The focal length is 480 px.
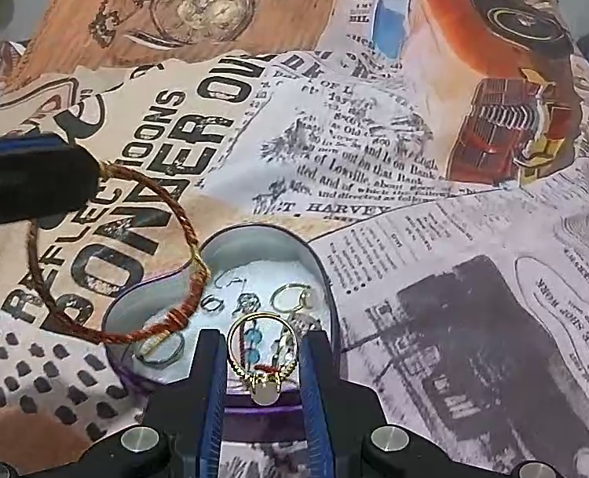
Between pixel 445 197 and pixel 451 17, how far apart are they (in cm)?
39.1

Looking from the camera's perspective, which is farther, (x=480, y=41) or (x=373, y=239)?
(x=480, y=41)

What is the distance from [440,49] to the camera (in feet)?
1.74

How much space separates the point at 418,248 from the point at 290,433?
12.0cm

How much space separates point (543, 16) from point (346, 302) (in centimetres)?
56.8

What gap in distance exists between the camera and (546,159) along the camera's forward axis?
1.107 ft

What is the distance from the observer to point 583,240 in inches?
9.85

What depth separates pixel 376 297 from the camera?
0.23 m

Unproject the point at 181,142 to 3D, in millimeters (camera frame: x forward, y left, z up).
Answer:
(322, 77, 66)

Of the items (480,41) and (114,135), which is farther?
(480,41)

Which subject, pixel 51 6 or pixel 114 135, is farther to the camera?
pixel 51 6

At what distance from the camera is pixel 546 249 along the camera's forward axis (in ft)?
0.78

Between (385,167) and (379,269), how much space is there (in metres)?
0.10

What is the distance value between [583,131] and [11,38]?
6.014ft

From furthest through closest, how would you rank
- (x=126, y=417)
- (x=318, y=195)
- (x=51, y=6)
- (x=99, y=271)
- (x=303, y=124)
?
(x=51, y=6), (x=303, y=124), (x=318, y=195), (x=99, y=271), (x=126, y=417)

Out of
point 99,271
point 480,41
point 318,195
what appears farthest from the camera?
point 480,41

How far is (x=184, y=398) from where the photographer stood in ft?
0.30

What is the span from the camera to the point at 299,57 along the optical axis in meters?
0.42

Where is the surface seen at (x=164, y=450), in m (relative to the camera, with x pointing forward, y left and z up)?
(0.074, 0.021, -0.036)

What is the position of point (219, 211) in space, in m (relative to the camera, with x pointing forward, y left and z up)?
(0.281, 0.044, 0.016)

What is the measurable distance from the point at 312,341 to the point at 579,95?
1.591 ft

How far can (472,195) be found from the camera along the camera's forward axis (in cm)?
29.3

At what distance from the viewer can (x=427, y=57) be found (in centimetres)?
52.1
